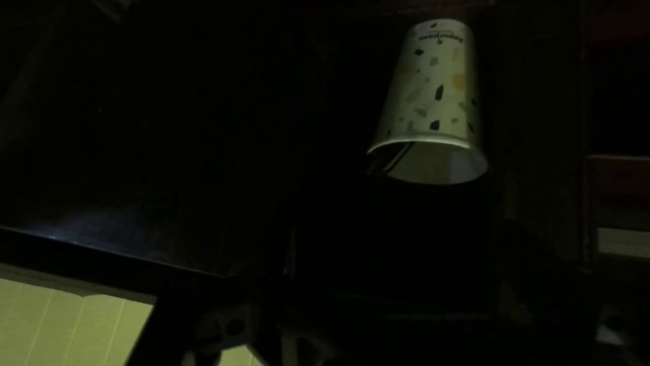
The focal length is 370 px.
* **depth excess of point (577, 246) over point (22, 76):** 67 mm
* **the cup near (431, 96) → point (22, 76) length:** 223 mm
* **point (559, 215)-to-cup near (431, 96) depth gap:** 62 mm
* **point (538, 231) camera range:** 200 mm
